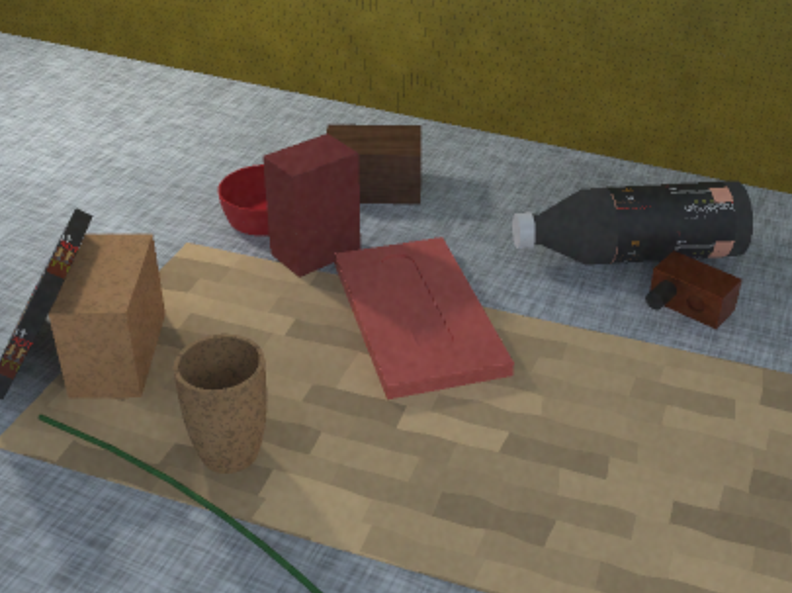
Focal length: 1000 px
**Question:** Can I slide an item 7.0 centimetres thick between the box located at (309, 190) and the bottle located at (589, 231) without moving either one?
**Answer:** yes

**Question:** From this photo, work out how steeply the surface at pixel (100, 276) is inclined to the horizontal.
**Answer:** ~0 deg

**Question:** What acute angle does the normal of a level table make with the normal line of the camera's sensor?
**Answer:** ~53 deg

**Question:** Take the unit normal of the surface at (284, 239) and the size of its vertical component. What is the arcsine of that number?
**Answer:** ~0 deg

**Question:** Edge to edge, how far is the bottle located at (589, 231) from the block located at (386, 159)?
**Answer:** ~11.2 centimetres

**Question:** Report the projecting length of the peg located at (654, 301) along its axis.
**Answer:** ~2.2 centimetres

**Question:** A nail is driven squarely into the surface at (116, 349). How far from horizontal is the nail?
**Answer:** ~0 deg

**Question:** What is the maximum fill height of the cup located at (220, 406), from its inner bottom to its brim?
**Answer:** ~7.6 centimetres

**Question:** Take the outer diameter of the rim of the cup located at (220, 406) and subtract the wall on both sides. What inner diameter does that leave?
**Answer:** ~5.1 centimetres

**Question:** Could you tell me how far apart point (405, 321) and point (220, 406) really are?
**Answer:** ~20.1 centimetres

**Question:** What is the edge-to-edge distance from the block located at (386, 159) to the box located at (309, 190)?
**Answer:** ~4.8 centimetres

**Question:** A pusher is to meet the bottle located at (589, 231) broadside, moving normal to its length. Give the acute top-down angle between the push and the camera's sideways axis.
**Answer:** ~84 deg

